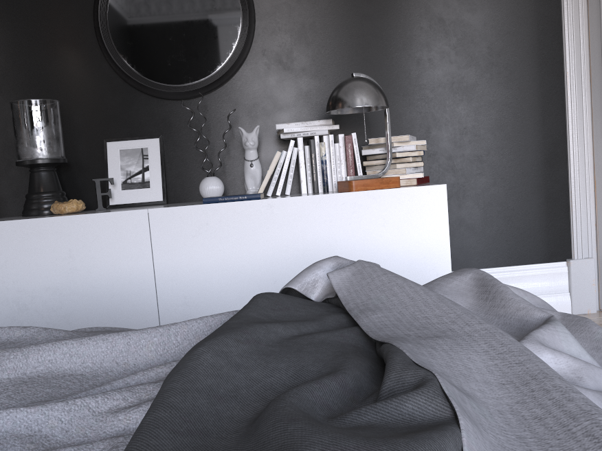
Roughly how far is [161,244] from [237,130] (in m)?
0.95

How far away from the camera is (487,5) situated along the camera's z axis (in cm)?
361

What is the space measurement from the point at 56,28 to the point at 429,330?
3.25 m

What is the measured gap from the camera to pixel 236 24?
352 cm

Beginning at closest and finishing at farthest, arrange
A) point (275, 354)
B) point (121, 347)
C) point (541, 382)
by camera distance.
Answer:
point (541, 382) < point (275, 354) < point (121, 347)

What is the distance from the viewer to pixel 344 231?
9.89ft

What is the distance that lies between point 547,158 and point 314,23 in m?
1.62

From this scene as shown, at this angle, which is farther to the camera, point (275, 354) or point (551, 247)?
point (551, 247)

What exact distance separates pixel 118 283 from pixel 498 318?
2.18m

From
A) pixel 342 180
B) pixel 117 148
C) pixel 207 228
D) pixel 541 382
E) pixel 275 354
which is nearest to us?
pixel 541 382

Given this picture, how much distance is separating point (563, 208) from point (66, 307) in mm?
2901

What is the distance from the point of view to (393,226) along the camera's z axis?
119 inches

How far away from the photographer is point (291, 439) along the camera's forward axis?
533 millimetres

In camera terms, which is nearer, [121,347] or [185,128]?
[121,347]

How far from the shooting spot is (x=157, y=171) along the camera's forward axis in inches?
139

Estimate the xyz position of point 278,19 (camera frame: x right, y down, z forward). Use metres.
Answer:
(-0.13, -1.20, 3.56)

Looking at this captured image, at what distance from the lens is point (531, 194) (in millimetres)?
3713

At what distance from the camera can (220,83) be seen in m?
3.54

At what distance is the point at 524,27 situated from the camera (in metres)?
3.63

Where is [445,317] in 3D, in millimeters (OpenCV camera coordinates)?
(248, 158, 1046)

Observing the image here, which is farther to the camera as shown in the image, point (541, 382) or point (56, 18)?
point (56, 18)

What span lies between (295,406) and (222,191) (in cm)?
269

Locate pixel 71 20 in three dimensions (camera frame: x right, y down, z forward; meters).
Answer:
(-1.32, -1.18, 3.50)
